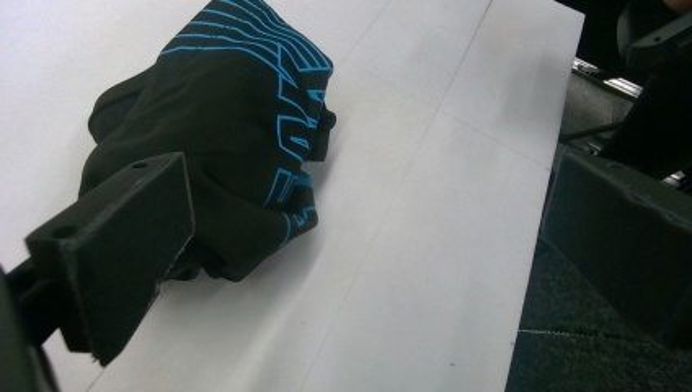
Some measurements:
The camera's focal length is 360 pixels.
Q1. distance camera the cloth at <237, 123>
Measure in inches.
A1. 6.5

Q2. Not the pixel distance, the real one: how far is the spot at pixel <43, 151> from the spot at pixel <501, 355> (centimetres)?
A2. 31.6

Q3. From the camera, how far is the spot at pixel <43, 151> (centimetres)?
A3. 22.3

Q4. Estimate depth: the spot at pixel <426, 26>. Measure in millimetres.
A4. 353

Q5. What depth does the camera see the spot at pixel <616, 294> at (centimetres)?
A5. 7.2

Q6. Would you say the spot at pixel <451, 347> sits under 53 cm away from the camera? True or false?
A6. true

